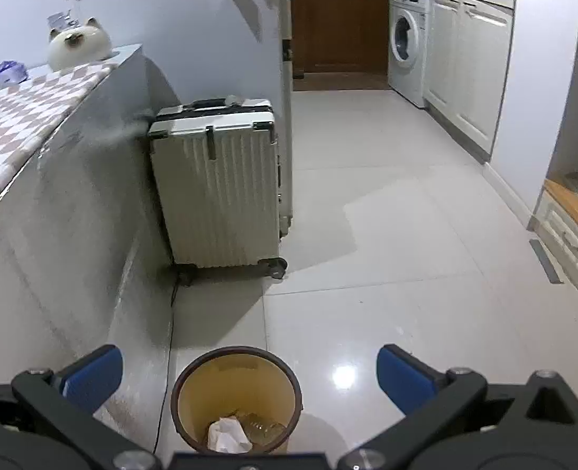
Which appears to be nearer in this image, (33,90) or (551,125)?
(33,90)

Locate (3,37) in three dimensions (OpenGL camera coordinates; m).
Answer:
(-0.898, 0.657, -0.903)

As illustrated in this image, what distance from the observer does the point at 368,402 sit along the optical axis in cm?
95.9

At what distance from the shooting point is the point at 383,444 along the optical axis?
61 millimetres

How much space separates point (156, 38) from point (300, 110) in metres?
1.616

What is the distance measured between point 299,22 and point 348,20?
0.411 metres

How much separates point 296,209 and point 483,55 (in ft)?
4.179

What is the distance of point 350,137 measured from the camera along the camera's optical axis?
221.8 cm

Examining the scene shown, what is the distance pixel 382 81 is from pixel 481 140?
1431 millimetres

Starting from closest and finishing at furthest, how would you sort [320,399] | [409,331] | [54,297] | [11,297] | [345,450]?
[11,297], [54,297], [345,450], [320,399], [409,331]

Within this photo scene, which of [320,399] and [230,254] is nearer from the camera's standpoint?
[320,399]

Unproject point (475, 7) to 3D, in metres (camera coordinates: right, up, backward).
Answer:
(0.996, 1.184, -1.643)

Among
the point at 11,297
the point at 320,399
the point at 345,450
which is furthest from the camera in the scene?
the point at 320,399

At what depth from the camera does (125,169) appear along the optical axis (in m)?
0.821

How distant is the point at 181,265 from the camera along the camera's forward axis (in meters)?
1.260

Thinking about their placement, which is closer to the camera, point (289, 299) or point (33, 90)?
point (33, 90)

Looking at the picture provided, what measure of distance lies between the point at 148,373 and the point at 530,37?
1.849 meters

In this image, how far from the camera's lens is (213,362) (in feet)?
2.565

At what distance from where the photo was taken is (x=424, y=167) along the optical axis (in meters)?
1.940

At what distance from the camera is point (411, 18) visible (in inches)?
92.92

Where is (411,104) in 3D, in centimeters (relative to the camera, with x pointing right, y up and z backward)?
(91.0, 95.4, -268.7)

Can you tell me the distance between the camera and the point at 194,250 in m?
1.226

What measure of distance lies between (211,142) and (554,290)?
1.317 m
